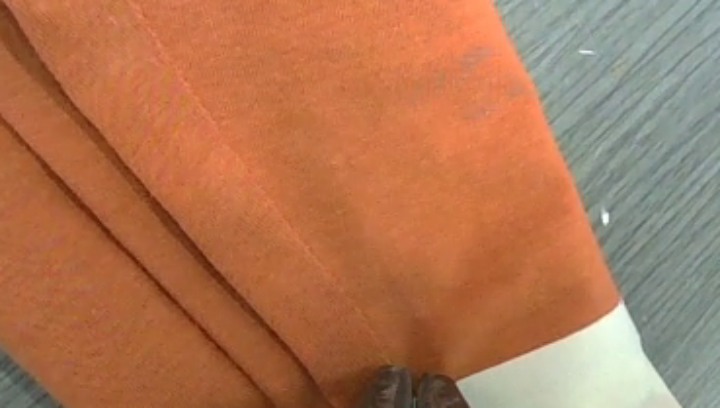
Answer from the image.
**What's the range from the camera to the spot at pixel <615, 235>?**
It's roughly 17.2 centimetres from the lens.

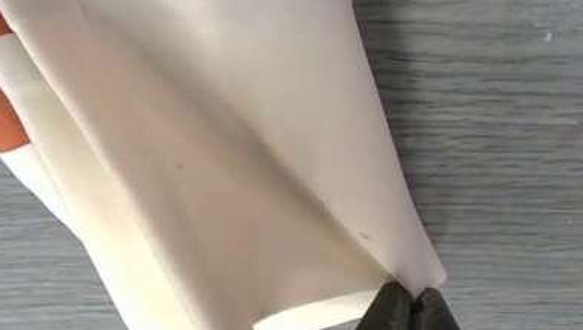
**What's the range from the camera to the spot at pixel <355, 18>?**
It's roughly 13.2 centimetres from the lens.

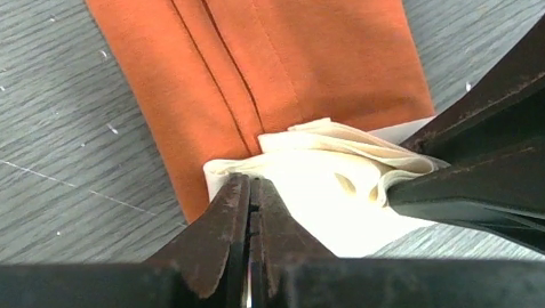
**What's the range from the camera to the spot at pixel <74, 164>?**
It's roughly 13.9 centimetres from the lens.

